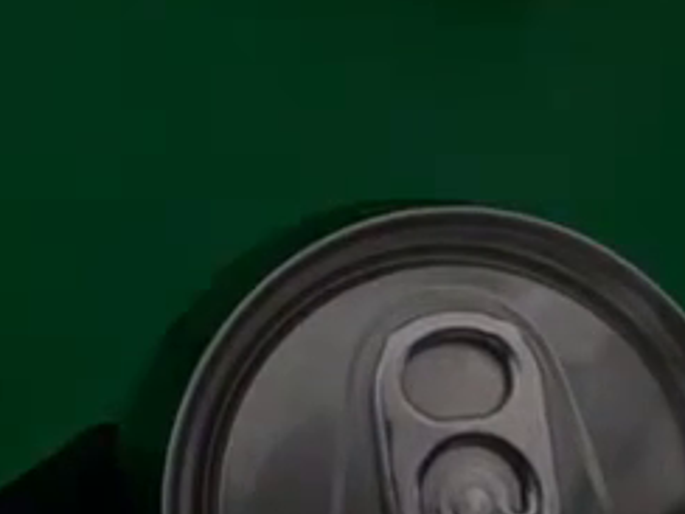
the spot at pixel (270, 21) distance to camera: 28.4cm
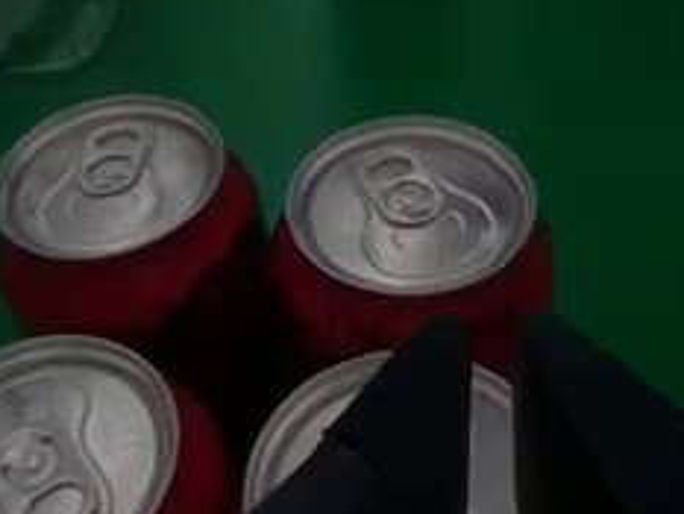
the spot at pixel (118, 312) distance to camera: 20.7cm
